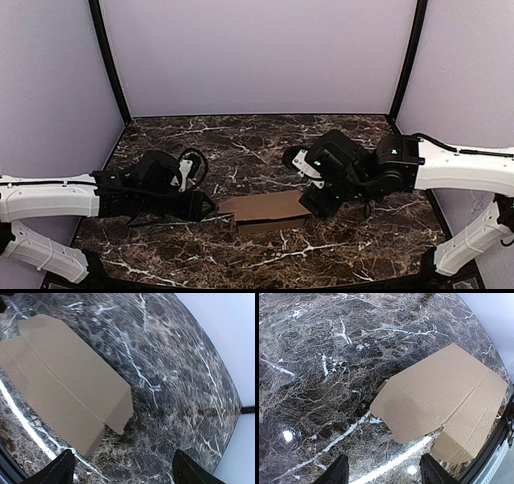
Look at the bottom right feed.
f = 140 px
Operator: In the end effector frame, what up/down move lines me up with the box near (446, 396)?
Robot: up 14 millimeters
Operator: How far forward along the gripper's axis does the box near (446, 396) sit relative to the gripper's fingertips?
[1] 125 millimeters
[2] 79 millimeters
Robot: 2
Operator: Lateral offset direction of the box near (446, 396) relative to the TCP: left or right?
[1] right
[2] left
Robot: 1
